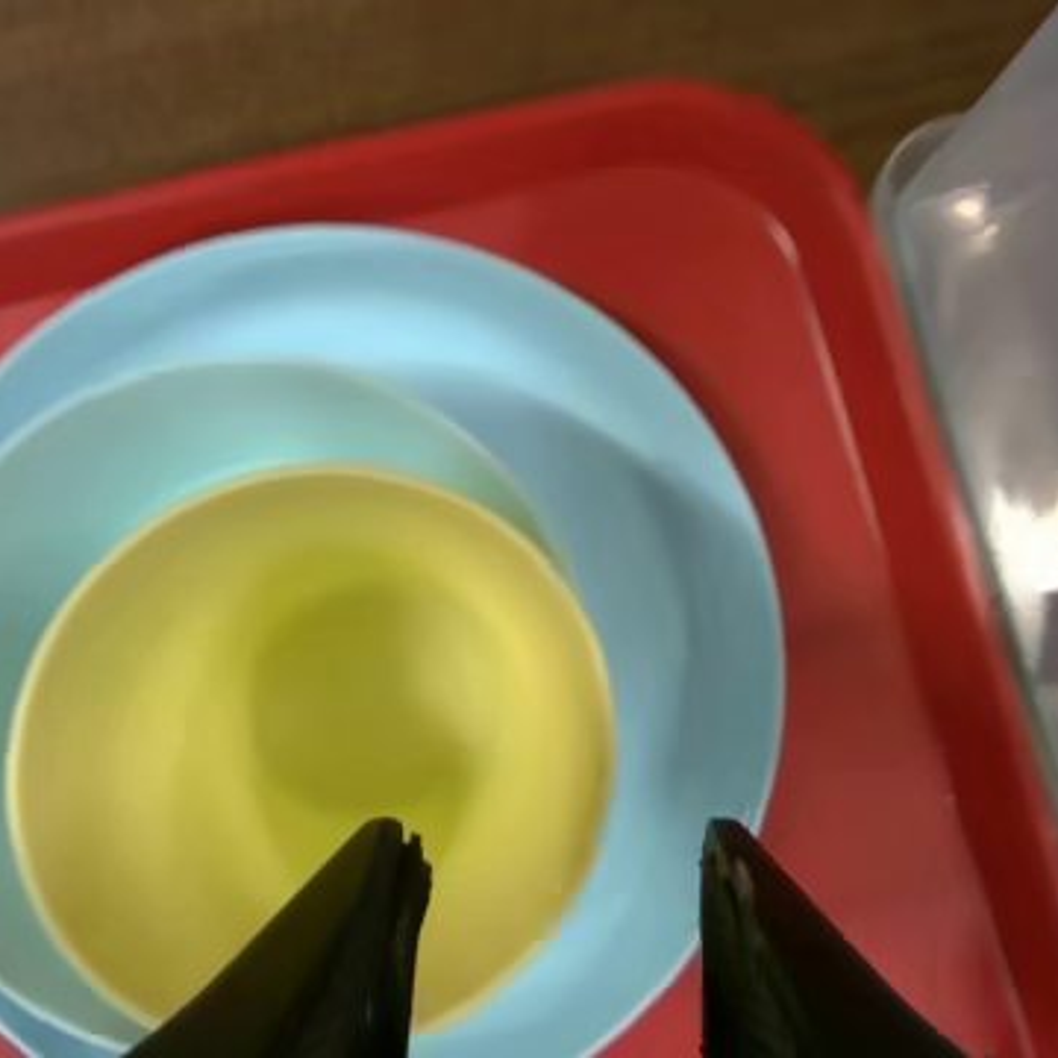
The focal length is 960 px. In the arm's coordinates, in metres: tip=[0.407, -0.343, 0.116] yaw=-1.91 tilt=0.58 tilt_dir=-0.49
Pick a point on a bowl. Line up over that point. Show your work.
Bowl: at (315, 662)
Spot straight below the gripper: (504, 745)
Error right in the picture: about -0.039 m
Error up in the picture: about 0.018 m
Picture right, in the arm's axes = (cos(yaw), sin(yaw)) = (cos(-1.91), sin(-1.91)) = (-0.333, -0.943)
Picture up, in the arm's axes = (-sin(yaw), cos(yaw)) = (0.943, -0.333)
Move = error right * picture right + error up * picture up = -0.039 * (-0.333, -0.943) + 0.018 * (0.943, -0.333) = (0.030, 0.031) m
Goal = tip + move = (0.407, -0.343) + (0.030, 0.031) = (0.437, -0.312) m
Distance to move = sqrt(0.030^2 + 0.031^2) = 0.043 m
Lined up before moving (within 0.02 m)? 0.043 >= 0.02, so no
